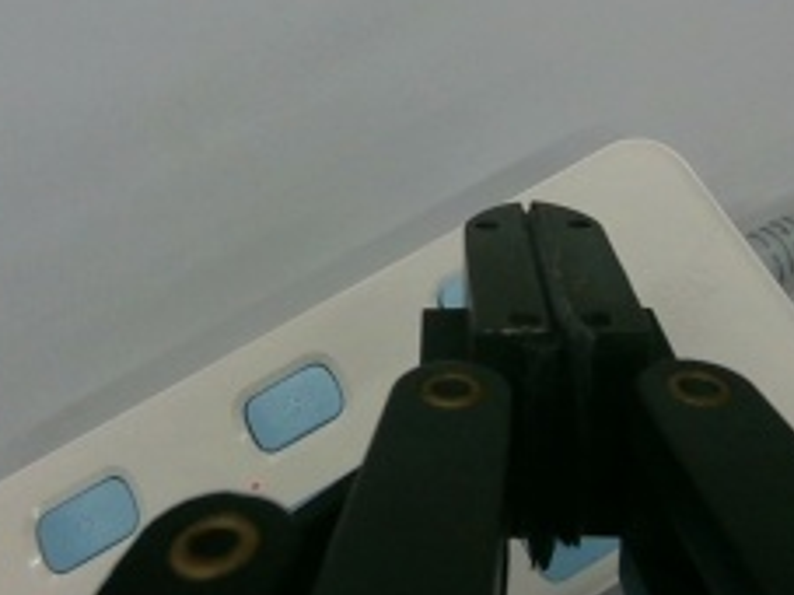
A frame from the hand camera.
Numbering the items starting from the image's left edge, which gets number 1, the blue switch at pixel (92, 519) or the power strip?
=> the blue switch
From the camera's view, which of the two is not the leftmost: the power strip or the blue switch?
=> the power strip
